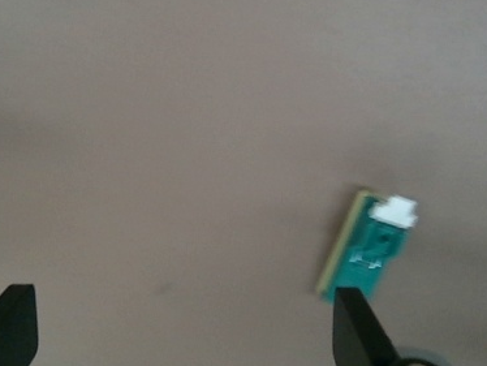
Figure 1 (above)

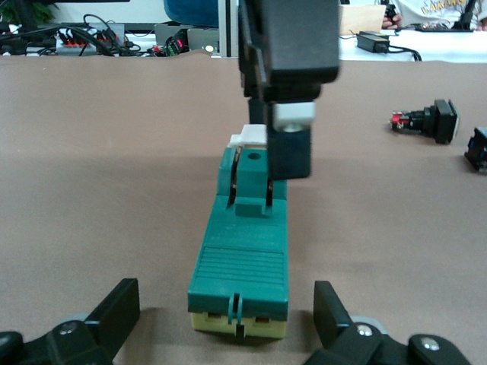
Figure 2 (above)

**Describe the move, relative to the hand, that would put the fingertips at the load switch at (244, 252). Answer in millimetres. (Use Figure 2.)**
right 10 millimetres; up 32 millimetres; back 18 millimetres

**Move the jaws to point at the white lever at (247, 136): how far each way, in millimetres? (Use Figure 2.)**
right 11 millimetres; up 93 millimetres

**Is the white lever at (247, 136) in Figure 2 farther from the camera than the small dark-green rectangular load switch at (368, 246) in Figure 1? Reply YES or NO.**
NO

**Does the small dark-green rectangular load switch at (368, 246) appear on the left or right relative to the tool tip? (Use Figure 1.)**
right

